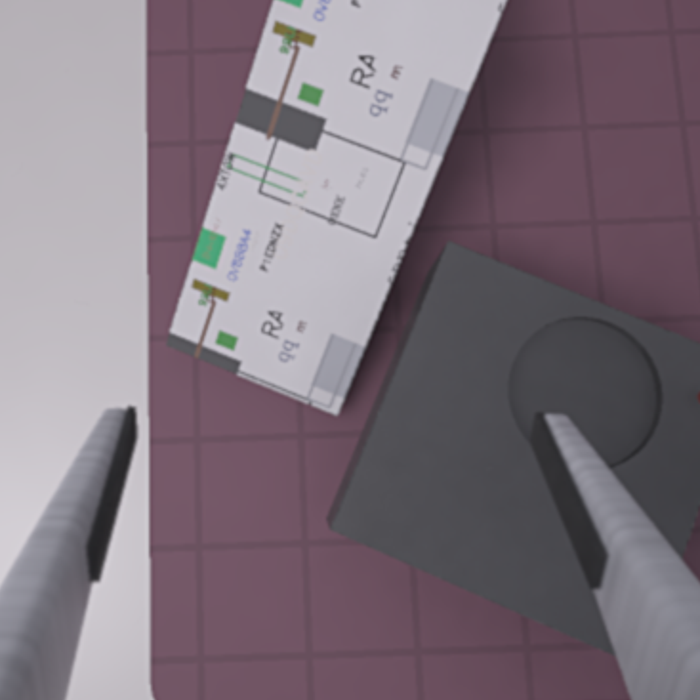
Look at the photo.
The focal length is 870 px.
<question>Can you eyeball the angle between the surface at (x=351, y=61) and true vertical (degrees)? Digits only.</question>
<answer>60</answer>
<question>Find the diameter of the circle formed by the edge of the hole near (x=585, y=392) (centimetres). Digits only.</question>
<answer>5</answer>
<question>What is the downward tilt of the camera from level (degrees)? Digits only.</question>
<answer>82</answer>
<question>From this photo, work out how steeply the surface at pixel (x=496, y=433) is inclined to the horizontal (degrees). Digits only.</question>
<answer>0</answer>
